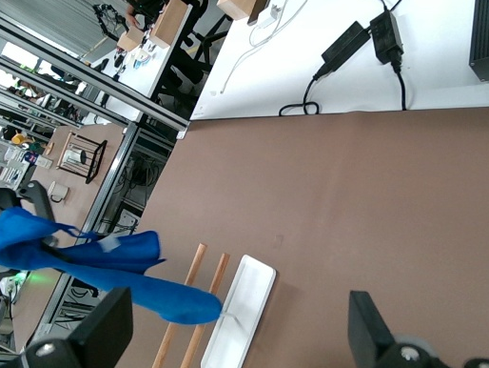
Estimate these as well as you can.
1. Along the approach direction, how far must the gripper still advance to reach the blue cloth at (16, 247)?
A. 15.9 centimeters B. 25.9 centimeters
A. 15.9 centimeters
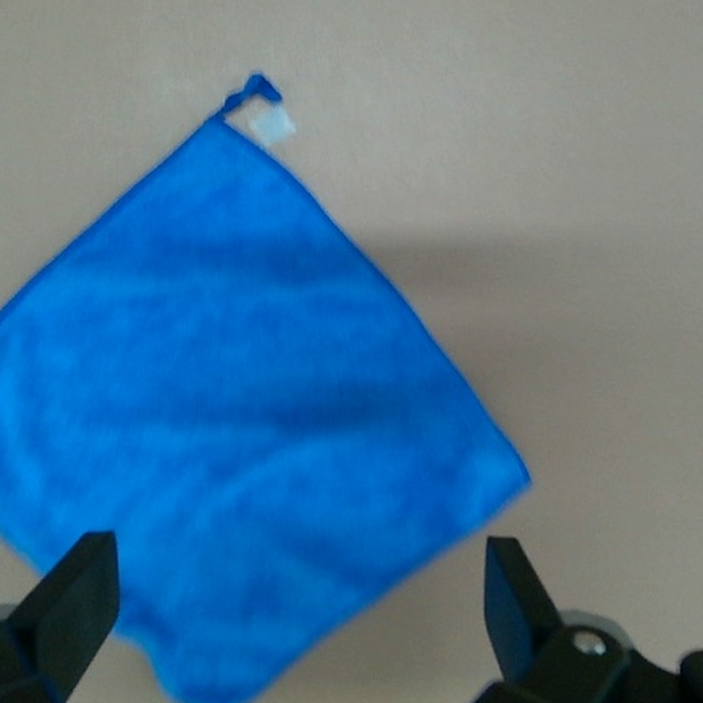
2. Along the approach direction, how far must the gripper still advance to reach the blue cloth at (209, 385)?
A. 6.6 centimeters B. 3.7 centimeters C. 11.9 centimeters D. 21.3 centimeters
D. 21.3 centimeters
